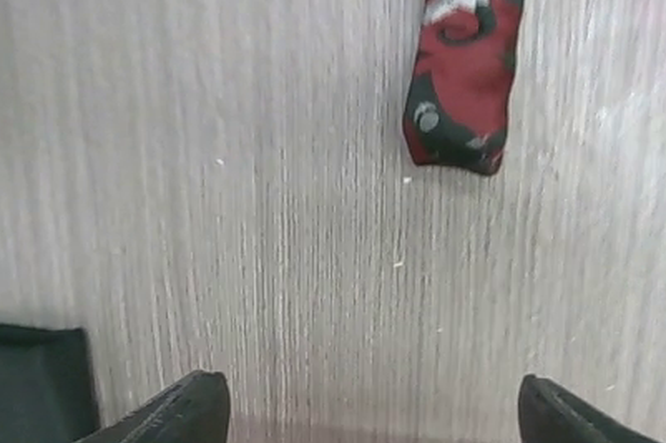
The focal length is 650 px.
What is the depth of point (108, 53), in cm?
26.4
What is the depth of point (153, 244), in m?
0.282
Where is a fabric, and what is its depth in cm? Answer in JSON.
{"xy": [469, 40], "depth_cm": 21.9}
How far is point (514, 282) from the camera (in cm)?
26.6
